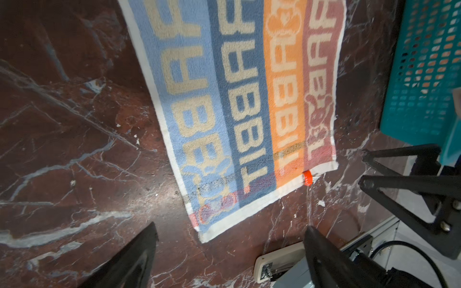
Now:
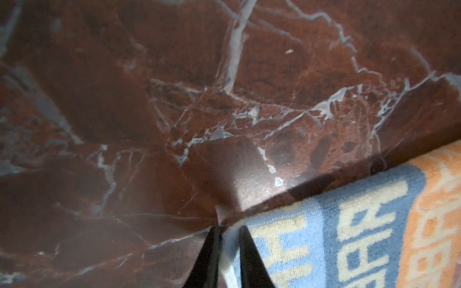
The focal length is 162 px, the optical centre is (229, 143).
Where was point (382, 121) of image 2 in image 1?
out of view
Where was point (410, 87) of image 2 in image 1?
out of view
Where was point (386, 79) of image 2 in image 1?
out of view
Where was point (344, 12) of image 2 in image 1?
out of view
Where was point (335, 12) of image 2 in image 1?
out of view
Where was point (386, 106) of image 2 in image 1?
out of view
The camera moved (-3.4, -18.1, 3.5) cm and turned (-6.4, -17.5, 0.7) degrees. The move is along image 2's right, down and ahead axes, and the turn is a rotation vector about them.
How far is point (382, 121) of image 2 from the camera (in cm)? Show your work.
Match in image 1: out of view, so can't triangulate
Depth ≈ 9.3 cm
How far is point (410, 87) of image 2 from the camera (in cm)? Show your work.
Match in image 1: out of view, so can't triangulate
Depth ≈ 9.0 cm
